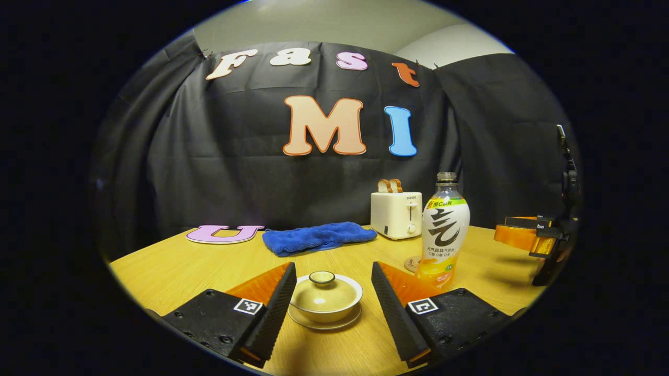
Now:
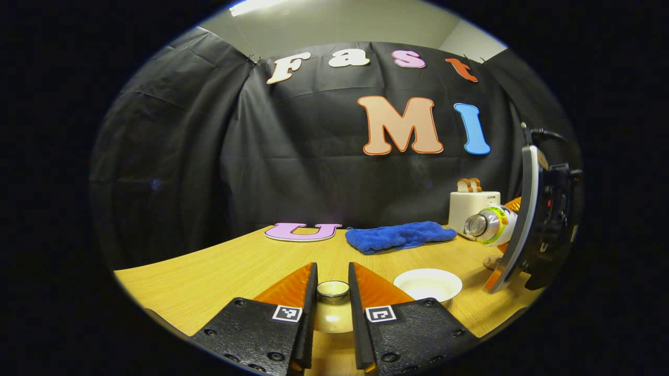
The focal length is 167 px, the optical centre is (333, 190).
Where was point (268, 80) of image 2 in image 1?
[208, 76]
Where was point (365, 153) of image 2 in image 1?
[284, 153]
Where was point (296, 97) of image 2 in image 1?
[228, 95]
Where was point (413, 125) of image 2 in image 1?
[337, 126]
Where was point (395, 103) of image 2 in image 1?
[323, 104]
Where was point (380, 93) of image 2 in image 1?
[310, 93]
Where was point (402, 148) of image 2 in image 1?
[323, 149]
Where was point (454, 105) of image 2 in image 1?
[385, 108]
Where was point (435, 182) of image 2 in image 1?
[355, 183]
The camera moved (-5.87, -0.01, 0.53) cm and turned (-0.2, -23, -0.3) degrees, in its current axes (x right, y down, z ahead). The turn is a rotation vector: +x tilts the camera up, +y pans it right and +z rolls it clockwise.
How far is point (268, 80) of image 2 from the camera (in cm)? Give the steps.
In image 1: (208, 76)
Lens distortion: too large to triangulate
Depth ~ 73.1 cm
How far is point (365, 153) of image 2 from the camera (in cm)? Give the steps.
In image 1: (284, 153)
Lens distortion: too large to triangulate
Depth ~ 64.8 cm
